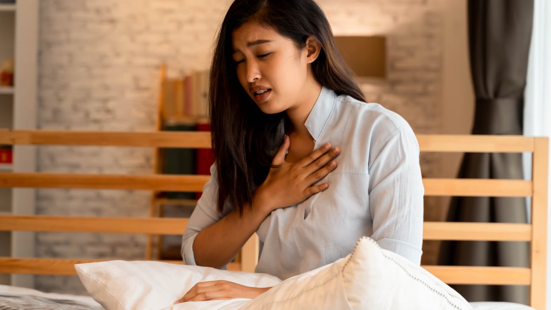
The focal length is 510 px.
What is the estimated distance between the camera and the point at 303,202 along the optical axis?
4.10 ft

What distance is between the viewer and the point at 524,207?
2.32m

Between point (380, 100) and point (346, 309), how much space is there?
323cm

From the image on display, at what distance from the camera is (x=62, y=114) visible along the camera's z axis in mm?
3834

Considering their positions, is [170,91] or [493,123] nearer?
[493,123]

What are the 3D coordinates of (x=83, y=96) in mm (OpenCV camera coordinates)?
(-1432, -438, 3822)

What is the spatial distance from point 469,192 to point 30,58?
10.2ft

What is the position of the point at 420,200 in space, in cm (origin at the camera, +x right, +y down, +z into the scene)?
(31, 10, 110)

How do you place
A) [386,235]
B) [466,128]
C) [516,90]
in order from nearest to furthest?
[386,235] < [516,90] < [466,128]

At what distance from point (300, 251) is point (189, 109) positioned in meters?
2.59

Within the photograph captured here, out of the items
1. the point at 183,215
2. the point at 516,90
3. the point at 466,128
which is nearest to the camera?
the point at 516,90

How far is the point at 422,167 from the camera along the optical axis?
12.2 ft

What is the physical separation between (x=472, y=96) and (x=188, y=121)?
6.24ft

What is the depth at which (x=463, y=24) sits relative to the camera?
3283 mm

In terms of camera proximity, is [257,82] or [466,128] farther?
[466,128]

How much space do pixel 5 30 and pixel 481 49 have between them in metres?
3.11

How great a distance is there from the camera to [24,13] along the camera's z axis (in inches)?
138

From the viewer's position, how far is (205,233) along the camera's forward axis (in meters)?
1.40

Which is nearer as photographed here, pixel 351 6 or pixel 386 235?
pixel 386 235

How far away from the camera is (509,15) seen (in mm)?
2322

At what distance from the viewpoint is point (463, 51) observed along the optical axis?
10.8ft

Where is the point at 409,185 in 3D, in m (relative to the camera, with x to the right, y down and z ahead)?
(0.29, 0.06, 1.09)

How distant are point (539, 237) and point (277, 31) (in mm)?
1260
